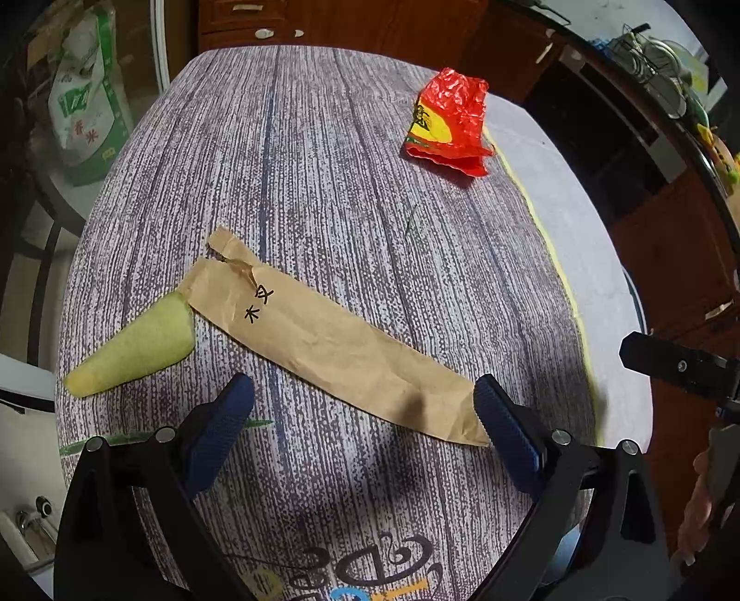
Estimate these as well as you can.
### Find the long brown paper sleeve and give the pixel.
(332, 347)

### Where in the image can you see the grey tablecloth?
(324, 185)

